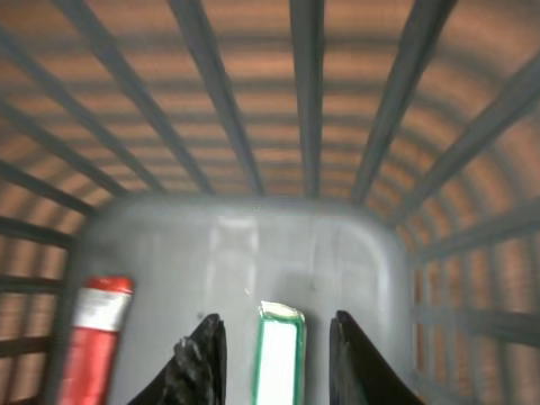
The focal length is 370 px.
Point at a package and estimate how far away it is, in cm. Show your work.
Pixel: (105, 296)
Endpoints: (72, 335), (116, 346)
Apparent size = sqrt((116 - 72)^2 + (346 - 335)^2) = 45 px
Real size: about 3.0 cm
Depth = focal length * real size / apparent size = 370 * 3.0 / 45 = 24.7 cm
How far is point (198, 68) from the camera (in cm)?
12.8
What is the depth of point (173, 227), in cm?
25.9
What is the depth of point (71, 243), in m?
0.251
